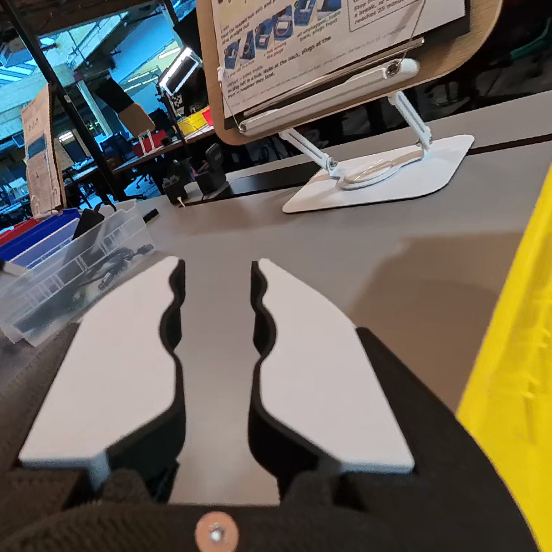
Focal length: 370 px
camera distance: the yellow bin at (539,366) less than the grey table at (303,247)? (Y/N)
Y
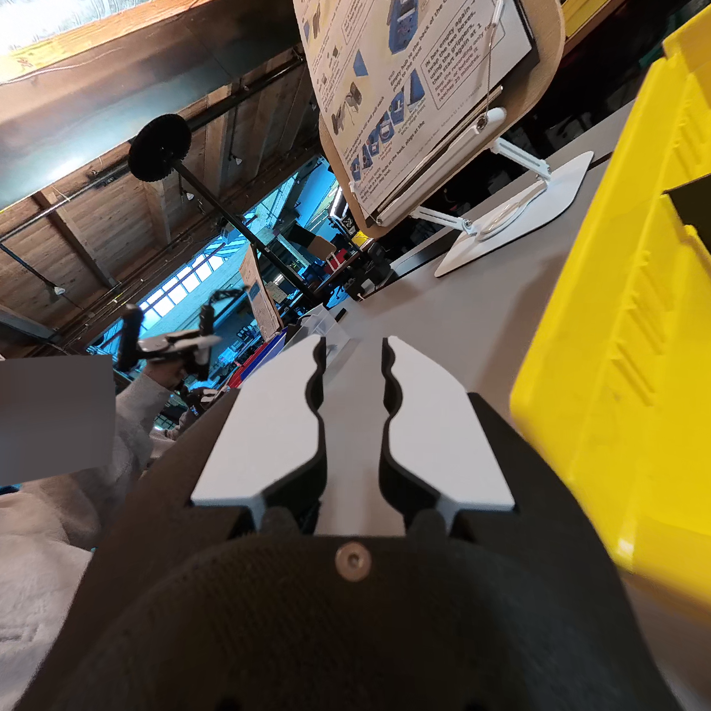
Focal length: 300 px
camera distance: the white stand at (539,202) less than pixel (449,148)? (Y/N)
N
